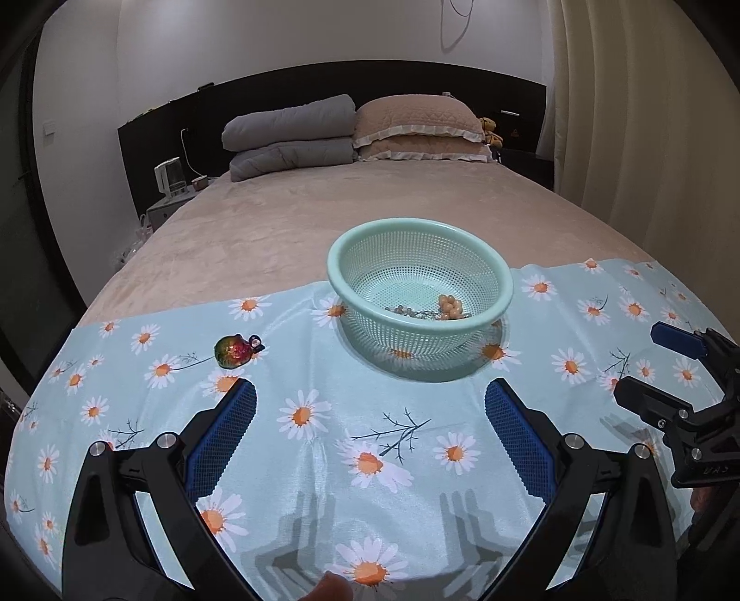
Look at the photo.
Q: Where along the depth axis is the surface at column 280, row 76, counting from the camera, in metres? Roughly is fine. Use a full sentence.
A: The distance from the camera to the surface at column 280, row 76 is 1.19 metres.
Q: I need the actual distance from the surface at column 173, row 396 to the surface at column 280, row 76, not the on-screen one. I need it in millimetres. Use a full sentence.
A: Measured in 3D, the distance from the surface at column 173, row 396 to the surface at column 280, row 76 is 1698 millimetres.
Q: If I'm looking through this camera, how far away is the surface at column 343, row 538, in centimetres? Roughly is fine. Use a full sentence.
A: Measured from the camera, the surface at column 343, row 538 is 15 centimetres away.
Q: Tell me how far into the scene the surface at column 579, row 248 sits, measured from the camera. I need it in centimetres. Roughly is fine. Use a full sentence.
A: Relative to the camera, the surface at column 579, row 248 sits at a depth of 48 centimetres.
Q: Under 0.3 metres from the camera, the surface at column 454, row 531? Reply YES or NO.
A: YES
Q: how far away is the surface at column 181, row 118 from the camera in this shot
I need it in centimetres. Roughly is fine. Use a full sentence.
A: Along the camera's viewing axis, the surface at column 181, row 118 is 121 centimetres out.
